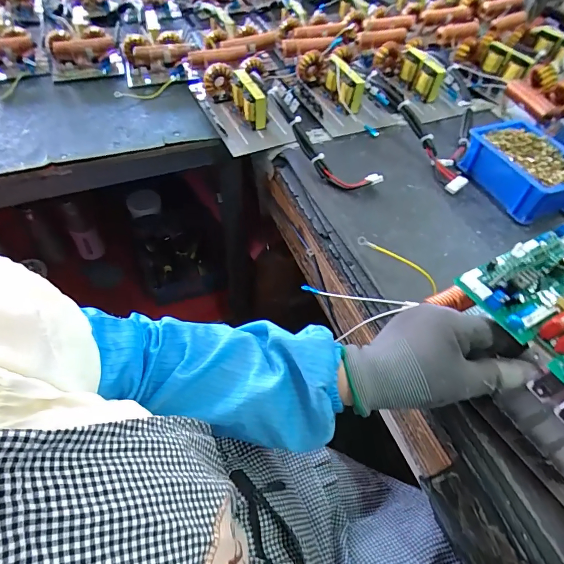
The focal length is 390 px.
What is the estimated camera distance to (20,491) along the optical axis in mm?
146

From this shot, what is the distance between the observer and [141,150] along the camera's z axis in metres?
0.58

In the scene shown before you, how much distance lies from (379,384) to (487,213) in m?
0.36

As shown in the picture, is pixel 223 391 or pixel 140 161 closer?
pixel 223 391

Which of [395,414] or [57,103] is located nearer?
[395,414]

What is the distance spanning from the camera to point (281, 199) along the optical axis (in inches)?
23.44

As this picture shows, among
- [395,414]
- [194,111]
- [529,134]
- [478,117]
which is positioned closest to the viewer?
[395,414]

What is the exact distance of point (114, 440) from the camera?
19.2 cm

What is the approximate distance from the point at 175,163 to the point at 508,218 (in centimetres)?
48.8

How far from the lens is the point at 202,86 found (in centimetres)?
67.9

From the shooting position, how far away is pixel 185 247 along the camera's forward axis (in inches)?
42.43

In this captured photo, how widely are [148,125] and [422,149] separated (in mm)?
423

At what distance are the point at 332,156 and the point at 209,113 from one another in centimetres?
19.8

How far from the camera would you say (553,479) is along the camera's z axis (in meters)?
0.31

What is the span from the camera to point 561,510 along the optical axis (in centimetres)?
30.6

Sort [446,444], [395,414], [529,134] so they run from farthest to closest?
[529,134] → [395,414] → [446,444]

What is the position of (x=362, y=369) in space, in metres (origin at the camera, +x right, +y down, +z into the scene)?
(0.065, 0.072, 0.310)

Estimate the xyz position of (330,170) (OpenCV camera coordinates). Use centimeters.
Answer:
(6.5, -15.0, 54.9)

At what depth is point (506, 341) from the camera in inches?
12.24

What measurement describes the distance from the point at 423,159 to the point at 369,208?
0.481 ft

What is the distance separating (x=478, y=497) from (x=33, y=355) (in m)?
0.35

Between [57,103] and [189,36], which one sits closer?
[57,103]

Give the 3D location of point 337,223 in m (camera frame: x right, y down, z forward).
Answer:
(0.069, -0.072, 0.500)
